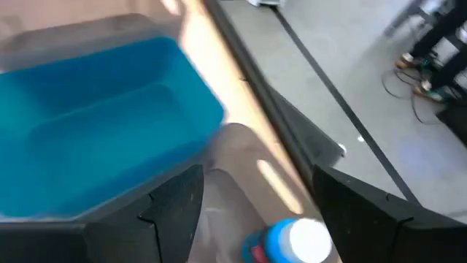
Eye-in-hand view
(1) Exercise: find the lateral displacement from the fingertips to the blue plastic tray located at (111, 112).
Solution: Left: 15.4 centimetres
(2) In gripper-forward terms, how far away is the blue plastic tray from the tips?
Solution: 16.7 centimetres
